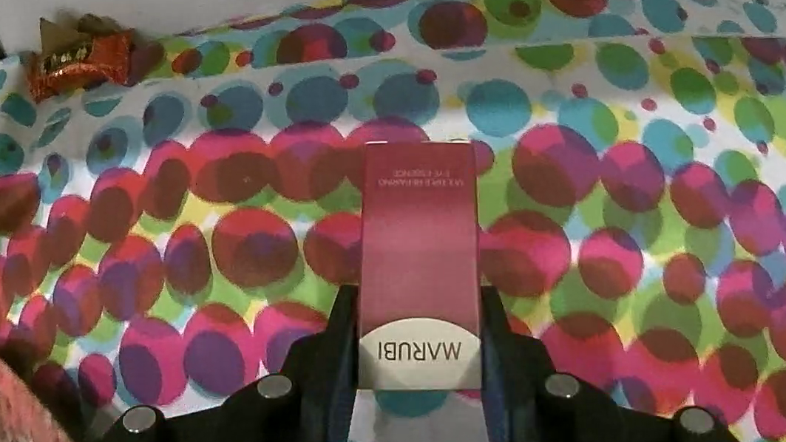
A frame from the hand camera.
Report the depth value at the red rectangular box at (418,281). Maybe 99 millimeters.
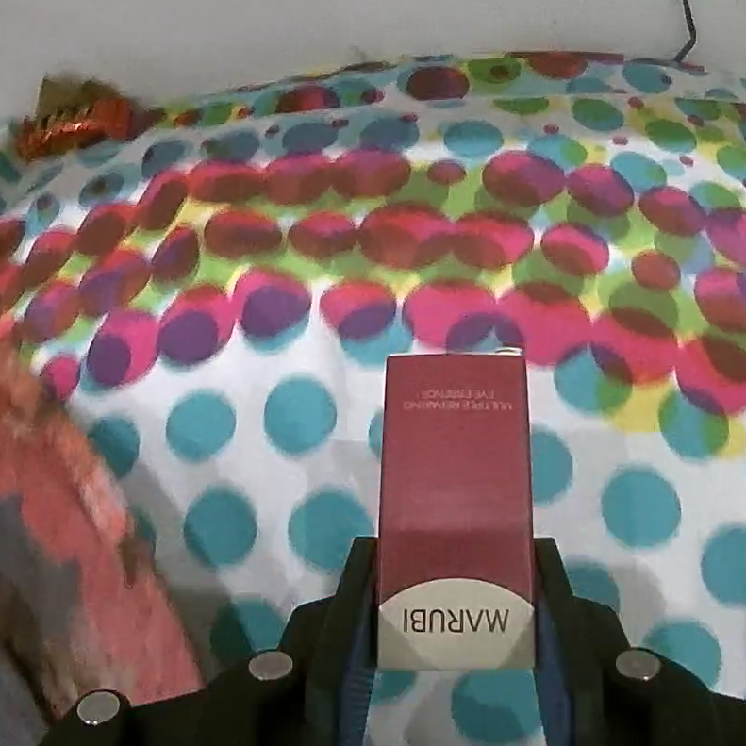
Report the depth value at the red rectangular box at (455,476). Maybe 105 millimeters.
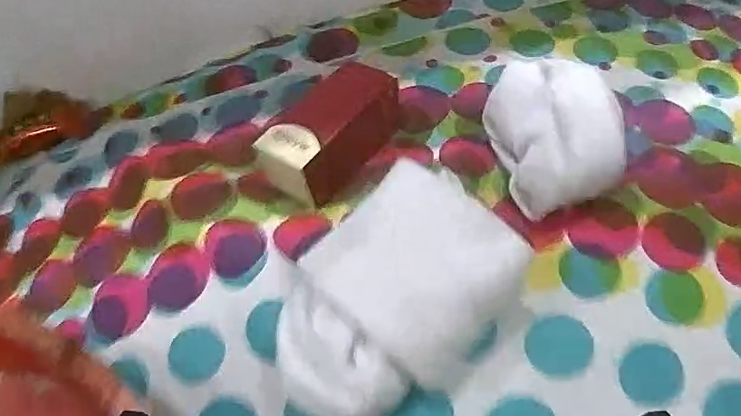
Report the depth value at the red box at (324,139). Maybe 218 millimeters.
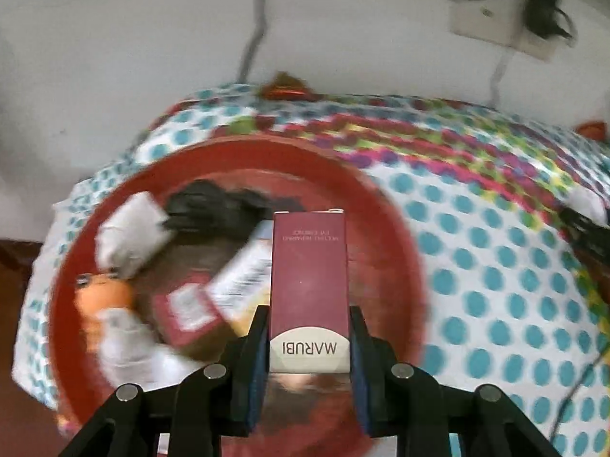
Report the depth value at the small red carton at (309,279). Maybe 104 millimeters.
